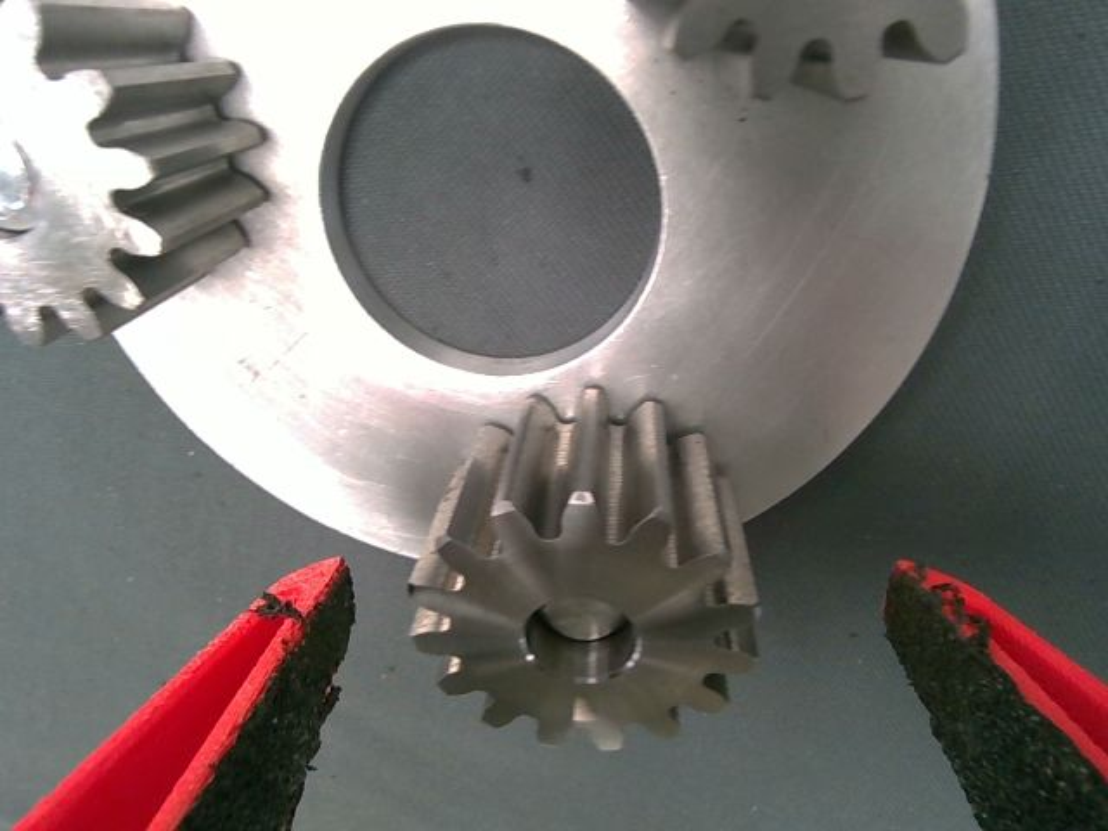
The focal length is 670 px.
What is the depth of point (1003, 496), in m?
0.128
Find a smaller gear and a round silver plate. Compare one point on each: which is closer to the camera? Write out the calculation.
Smaller gear: at (824, 47), depth ≈ 6.5 cm
Round silver plate: at (821, 220), depth ≈ 9.9 cm
Comparison: 6.5 < 9.9
Closer to the camera: smaller gear
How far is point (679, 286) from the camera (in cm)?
10.6
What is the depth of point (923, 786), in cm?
16.8
